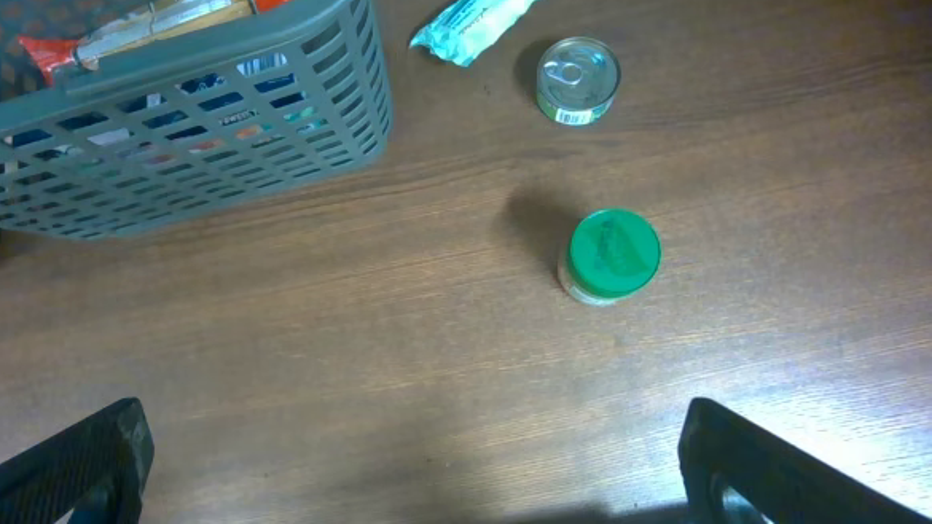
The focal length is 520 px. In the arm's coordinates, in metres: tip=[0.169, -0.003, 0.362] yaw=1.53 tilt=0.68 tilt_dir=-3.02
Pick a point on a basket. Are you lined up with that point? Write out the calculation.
Basket: pixel (233, 112)
Going straight down, the gripper lands at: (471, 376)
Offset right in the picture ≈ -0.137 m
Offset up in the picture ≈ 0.158 m
Picture right, in the arm's axes = (cos(yaw), sin(yaw)) = (cos(1.53), sin(1.53)) = (0.041, 0.999)
Picture up, in the arm's axes = (-sin(yaw), cos(yaw)) = (-0.999, 0.041)
Move = offset right × picture right + offset up × picture up = -0.137 × (0.041, 0.999) + 0.158 × (-0.999, 0.041) = (-0.163, -0.130) m
New position = tip + move = (0.169, -0.003) + (-0.163, -0.130) = (0.006, -0.133) m
Distance to move = √((-0.163)² + (-0.130)²) = 0.208 m
Lined up (within 0.02 m)? 0.208 ≥ 0.02, so no
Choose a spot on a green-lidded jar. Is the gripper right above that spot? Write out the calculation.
Green-lidded jar: pixel (610, 255)
Going straight down, the gripper lands at: (471, 376)
Offset right in the picture ≈ 0.106 m
Offset up in the picture ≈ 0.090 m
Picture right, in the arm's axes = (cos(yaw), sin(yaw)) = (cos(1.53), sin(1.53)) = (0.041, 0.999)
Picture up, in the arm's axes = (-sin(yaw), cos(yaw)) = (-0.999, 0.041)
Move = offset right × picture right + offset up × picture up = 0.106 × (0.041, 0.999) + 0.090 × (-0.999, 0.041) = (-0.086, 0.110) m
New position = tip + move = (0.169, -0.003) + (-0.086, 0.110) = (0.083, 0.107) m
Distance to move = √((-0.086)² + 0.110²) = 0.140 m
Lined up (within 0.02 m)? 0.140 ≥ 0.02, so no
